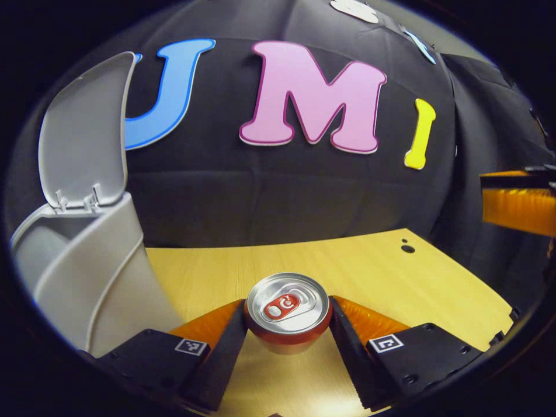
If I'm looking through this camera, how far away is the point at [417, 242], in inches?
about 22.8 inches
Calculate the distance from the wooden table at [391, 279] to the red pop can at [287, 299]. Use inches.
about 18.0 inches
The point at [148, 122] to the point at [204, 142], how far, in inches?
about 5.7 inches
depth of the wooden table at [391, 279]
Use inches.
about 16.3 inches
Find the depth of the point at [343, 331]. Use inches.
about 3.5 inches
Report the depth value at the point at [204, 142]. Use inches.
about 14.1 inches
